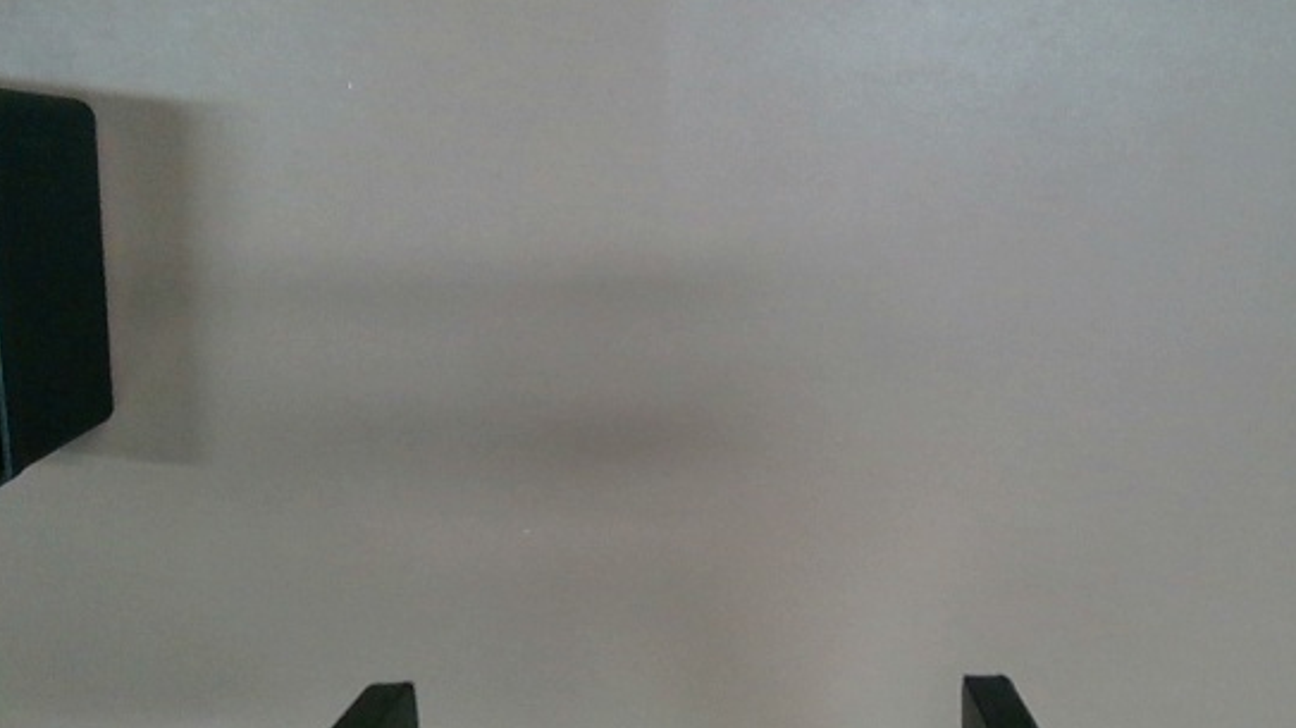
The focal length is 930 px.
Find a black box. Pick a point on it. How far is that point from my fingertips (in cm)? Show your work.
Where the fingertips would meet: pixel (692, 695), depth ~ 16.4 cm
Black box: pixel (44, 285), depth ~ 55.5 cm
Ahead = object depth - fingertip depth = 55.5 - 16.4 = 39.1 cm
Right of the fingertips ~ -42.0 cm
Down from the fingertips ~ -10.5 cm
Distance = sqrt(ahead**2 + right**2 + down**2) = sqrt(39.1**2 + (-42.0)**2 + (-10.5)**2) = 58.3 cm
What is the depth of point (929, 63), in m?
0.566
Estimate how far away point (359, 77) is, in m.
0.585
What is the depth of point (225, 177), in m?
0.606
